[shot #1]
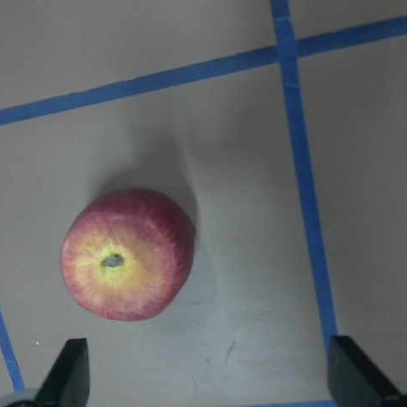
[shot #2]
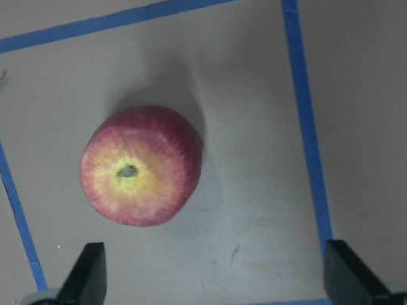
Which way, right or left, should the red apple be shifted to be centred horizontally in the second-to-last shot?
right
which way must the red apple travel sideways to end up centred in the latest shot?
right
